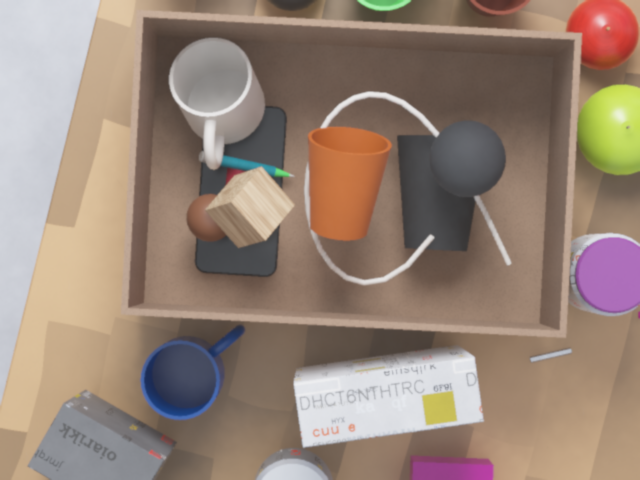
What distance separates the cup @ <344, 180> from the camera? A rough figure will do.
~1.8 metres

Taking depth into account, what's the distance between the spot at pixel <608, 299> and the block @ <250, 207>? A rough figure will do.
~0.3 metres

What's the range from the camera to the spot at pixel <290, 77>? A rough figure will do.
~2.0 metres

